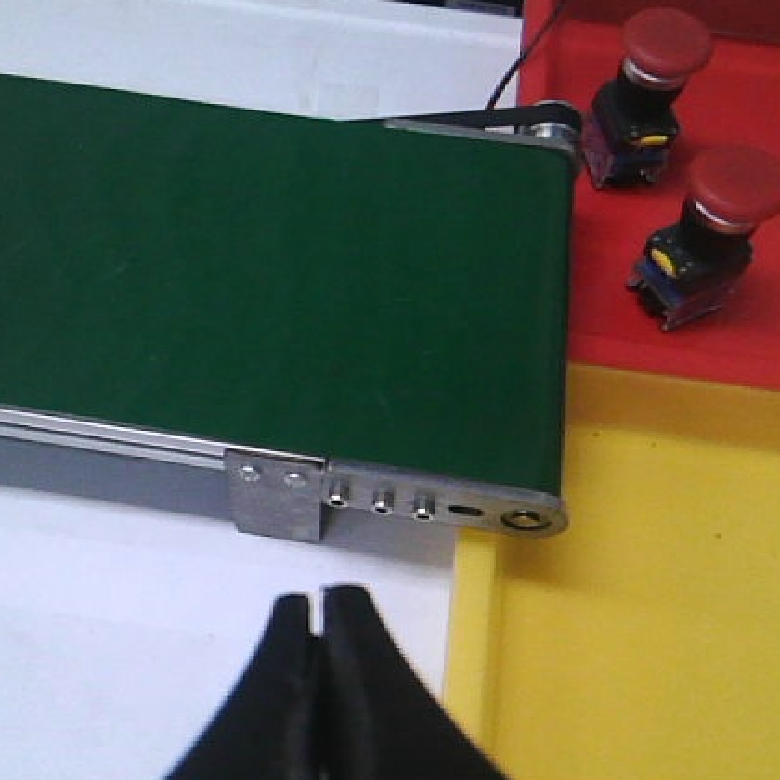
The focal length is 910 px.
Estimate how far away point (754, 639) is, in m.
0.341
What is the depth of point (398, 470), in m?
0.298
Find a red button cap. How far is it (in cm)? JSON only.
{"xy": [667, 43], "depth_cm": 38.7}
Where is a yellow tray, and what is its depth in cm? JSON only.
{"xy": [684, 667], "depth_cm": 33.6}
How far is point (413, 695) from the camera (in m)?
0.086
